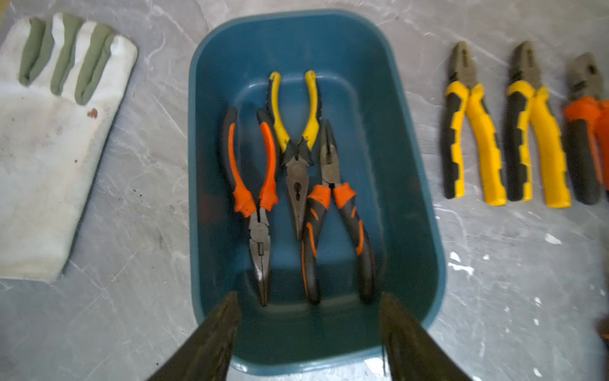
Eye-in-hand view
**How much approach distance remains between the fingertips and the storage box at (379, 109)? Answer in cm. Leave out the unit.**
13.9

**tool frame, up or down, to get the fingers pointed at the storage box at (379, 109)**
up

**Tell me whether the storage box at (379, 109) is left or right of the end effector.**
right

